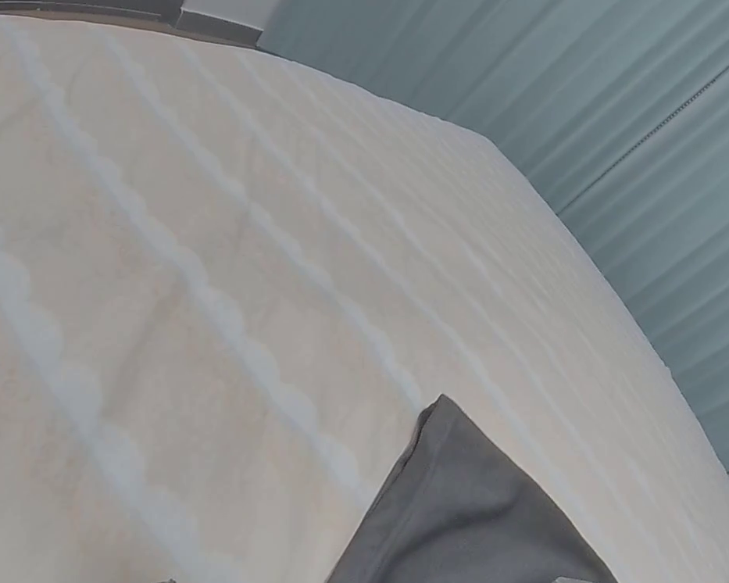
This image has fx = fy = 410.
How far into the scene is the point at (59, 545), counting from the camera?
The point at (59, 545) sits about 8.8 cm away.

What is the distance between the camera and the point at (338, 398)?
Close to 19.7 cm.

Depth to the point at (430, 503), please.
17.6 cm, roughly.

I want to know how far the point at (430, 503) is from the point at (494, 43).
Approximately 166.6 cm.

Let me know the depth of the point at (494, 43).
Roughly 140.6 cm.

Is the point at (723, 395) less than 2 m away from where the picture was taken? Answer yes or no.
yes

